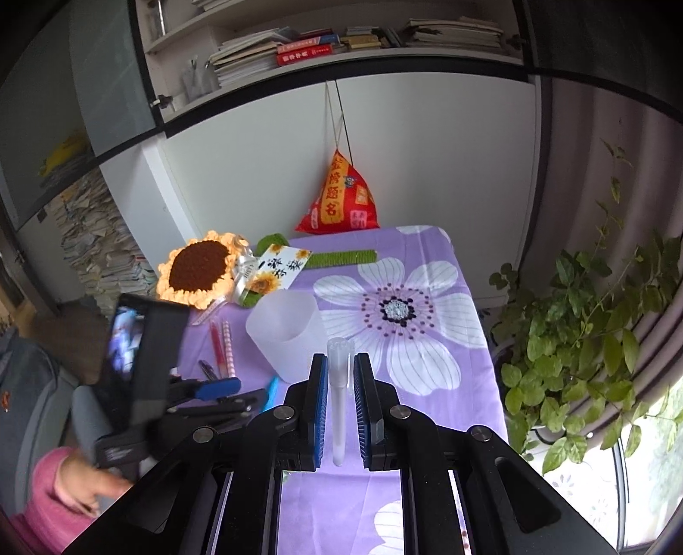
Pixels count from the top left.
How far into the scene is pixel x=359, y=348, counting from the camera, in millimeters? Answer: roughly 320 mm
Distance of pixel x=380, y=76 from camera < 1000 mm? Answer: yes
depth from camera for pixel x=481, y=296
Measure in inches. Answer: roughly 34.9 in
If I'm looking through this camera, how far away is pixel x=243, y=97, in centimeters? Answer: roughly 52.4 cm
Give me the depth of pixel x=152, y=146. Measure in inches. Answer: roughly 21.6 in
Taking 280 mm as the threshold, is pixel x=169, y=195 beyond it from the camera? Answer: yes
